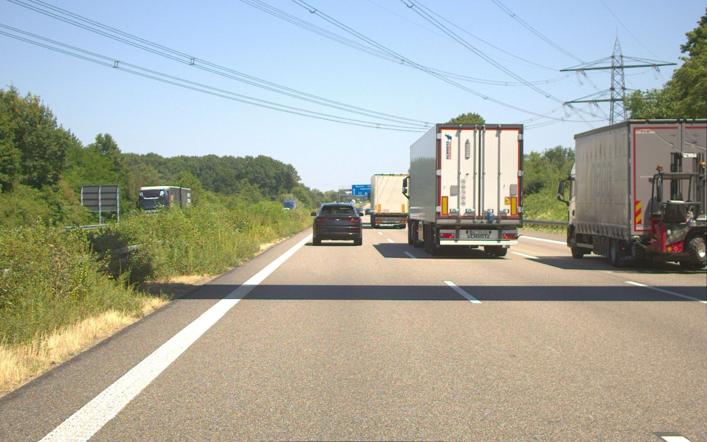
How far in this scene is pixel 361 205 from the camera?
4925 centimetres

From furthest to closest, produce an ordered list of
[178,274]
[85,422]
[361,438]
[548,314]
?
[178,274] > [548,314] > [85,422] > [361,438]

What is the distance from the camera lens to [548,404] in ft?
32.8

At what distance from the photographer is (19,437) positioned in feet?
27.6

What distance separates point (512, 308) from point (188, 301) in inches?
204

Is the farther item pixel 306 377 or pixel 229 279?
pixel 229 279

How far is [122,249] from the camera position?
20.7m

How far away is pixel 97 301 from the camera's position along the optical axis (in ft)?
56.4

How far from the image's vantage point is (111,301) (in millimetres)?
17613

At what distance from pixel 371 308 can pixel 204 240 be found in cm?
999

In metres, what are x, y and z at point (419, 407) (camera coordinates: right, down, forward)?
(0.52, 1.44, 9.58)

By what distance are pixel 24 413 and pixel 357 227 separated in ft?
129

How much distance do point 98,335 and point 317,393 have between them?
16.0 feet

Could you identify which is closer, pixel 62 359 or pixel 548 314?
pixel 62 359

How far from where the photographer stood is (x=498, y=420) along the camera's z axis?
910 centimetres

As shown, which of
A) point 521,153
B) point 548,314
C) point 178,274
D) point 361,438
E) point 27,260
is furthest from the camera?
point 521,153

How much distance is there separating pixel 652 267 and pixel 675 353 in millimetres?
18555

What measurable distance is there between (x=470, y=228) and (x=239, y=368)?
25.1 metres

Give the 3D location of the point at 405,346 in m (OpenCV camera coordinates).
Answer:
(0.60, 1.43, 13.98)

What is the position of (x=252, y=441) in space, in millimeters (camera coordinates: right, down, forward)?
(-653, 1471, 8324)

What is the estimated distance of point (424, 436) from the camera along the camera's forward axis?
853 centimetres

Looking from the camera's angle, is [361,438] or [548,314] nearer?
[361,438]

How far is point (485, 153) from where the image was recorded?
36456 millimetres
